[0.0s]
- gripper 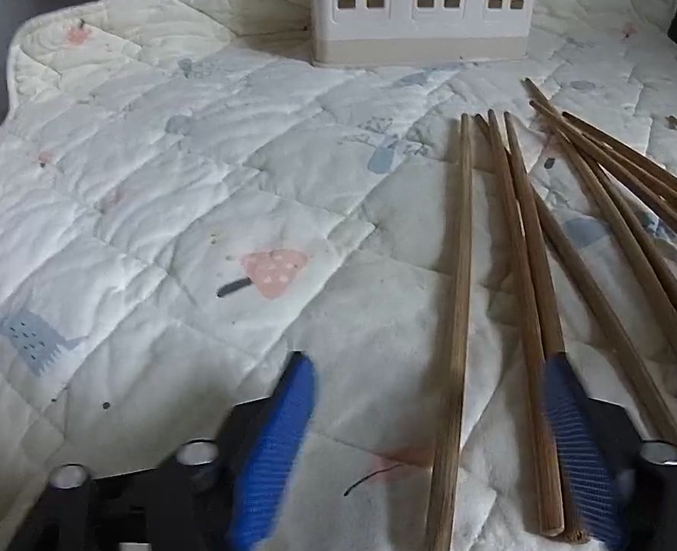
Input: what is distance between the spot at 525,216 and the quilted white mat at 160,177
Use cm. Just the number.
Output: 19.2
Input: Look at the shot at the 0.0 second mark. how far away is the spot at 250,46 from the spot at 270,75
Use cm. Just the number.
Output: 8.1
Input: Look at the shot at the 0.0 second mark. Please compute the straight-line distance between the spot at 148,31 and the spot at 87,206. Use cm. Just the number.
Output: 24.1
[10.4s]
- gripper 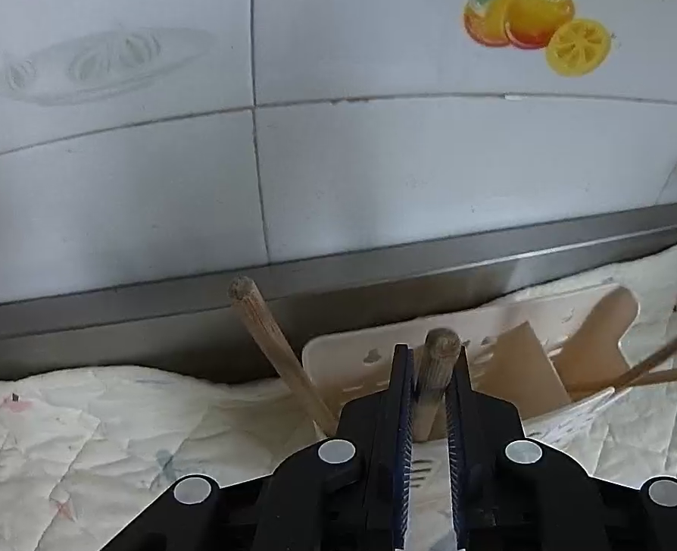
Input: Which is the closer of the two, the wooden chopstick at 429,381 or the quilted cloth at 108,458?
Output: wooden chopstick
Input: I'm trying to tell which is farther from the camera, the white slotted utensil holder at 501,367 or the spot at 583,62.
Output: white slotted utensil holder at 501,367
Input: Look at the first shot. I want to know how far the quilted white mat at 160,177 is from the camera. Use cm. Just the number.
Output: 24.3
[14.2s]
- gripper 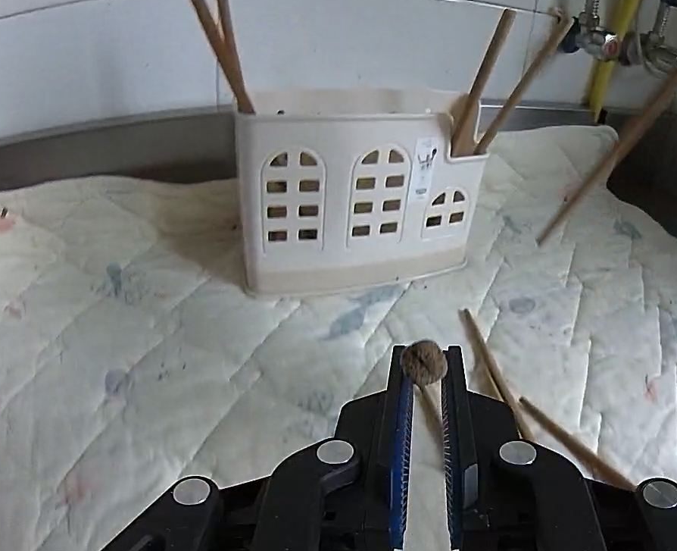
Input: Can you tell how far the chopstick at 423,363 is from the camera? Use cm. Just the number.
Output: 12.2
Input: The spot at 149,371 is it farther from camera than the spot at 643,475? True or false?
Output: true
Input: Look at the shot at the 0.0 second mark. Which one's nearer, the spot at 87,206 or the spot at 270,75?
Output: spot at 87,206
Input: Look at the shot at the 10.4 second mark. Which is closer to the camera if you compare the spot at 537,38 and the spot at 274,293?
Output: spot at 537,38
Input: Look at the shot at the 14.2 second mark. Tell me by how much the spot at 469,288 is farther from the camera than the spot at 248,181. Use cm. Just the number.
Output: 6.9
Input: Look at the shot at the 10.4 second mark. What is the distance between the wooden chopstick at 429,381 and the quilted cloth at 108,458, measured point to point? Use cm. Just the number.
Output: 29.8
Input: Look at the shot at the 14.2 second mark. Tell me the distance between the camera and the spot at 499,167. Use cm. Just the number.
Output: 47.7
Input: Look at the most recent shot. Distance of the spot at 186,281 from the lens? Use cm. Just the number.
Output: 36.7
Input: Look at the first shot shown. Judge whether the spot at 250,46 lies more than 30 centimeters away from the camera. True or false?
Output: true
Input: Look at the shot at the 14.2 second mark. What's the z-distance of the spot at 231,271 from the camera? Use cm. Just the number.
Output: 38.1
